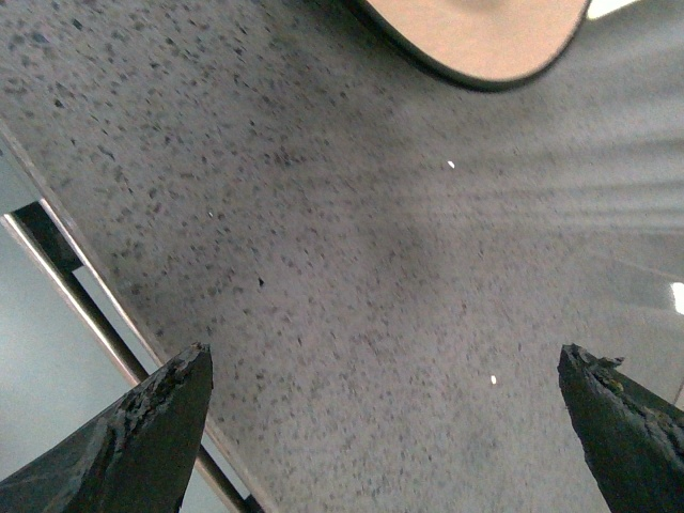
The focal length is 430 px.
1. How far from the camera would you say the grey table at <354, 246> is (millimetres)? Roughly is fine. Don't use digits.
one hundred eighty-five millimetres
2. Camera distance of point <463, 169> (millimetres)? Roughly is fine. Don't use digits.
two hundred twenty-eight millimetres
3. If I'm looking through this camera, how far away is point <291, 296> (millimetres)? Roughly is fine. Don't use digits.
one hundred sixty-seven millimetres
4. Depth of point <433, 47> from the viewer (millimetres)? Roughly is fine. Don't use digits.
one hundred forty millimetres
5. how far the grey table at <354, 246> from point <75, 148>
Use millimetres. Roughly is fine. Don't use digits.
one hundred seven millimetres
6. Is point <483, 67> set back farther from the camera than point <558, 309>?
no
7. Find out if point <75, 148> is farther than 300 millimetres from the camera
no
